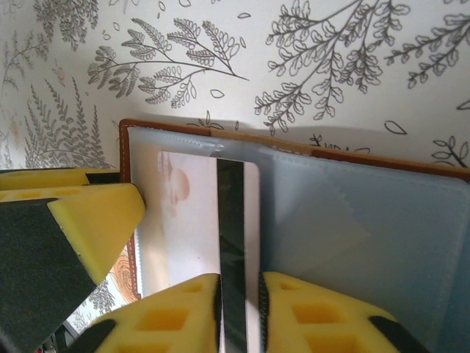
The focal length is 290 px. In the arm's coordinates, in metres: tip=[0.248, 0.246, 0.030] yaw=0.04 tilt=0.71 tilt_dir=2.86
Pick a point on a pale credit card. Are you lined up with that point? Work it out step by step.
Pale credit card: pixel (198, 220)
Spot straight below the gripper: (246, 281)
Gap right in the image ~ -0.024 m
Gap up in the image ~ 0.015 m
Image right, in the arm's axes = (cos(yaw), sin(yaw)) = (cos(0.04), sin(0.04)) = (0.999, 0.040)
Image up, in the arm's axes = (-sin(yaw), cos(yaw)) = (-0.040, 0.999)
Move = gap right * image right + gap up * image up = -0.024 * (0.999, 0.040) + 0.015 * (-0.040, 0.999) = (-0.025, 0.014) m
Goal = tip + move = (0.248, 0.246) + (-0.025, 0.014) = (0.223, 0.260) m
Length of the move = sqrt((-0.025)**2 + 0.014**2) = 0.029 m
Lined up (within 0.02 m)? 0.029 >= 0.02, so no
